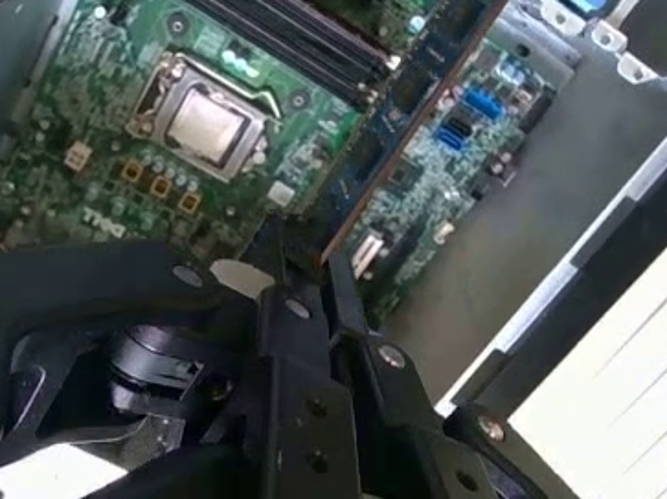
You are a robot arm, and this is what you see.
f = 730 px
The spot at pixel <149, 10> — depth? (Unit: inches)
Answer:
Approx. 15in
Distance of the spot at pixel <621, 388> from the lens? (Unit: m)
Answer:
Approx. 0.52m
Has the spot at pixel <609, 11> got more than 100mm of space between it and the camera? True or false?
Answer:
True
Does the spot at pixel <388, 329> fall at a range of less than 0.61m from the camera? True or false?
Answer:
True
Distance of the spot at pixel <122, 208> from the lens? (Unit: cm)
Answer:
Approx. 42cm
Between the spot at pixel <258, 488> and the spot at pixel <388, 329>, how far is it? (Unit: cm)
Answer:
Approx. 38cm
